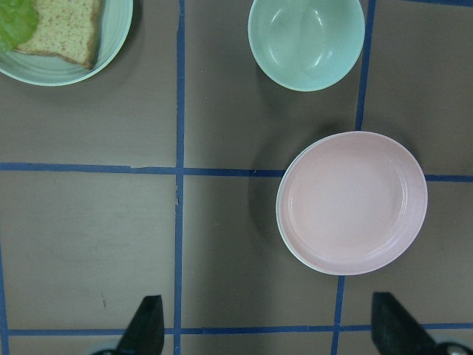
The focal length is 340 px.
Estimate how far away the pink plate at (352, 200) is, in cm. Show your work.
Actual size ≈ 20.5 cm
Edge pixels: (276, 203), (426, 203)
Size in the image = 426 − 276 = 150 px
Depth = focal length × actual size ÷ size in the image = 340 × 20.5 ÷ 150 = 46.5 cm
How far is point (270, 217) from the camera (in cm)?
48.9
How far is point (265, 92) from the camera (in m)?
0.458
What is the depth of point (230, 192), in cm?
47.8
